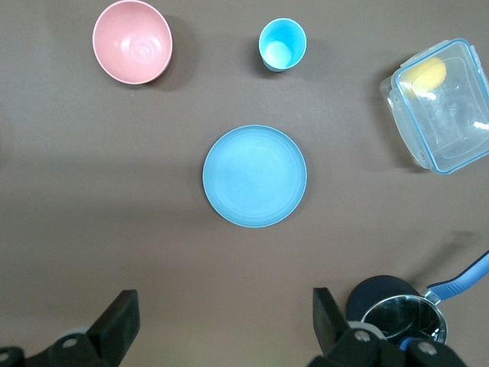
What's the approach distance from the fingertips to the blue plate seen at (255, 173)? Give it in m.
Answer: 0.43 meters in the pointing direction.
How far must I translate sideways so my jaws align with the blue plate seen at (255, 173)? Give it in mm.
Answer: 33 millimeters right, roughly.
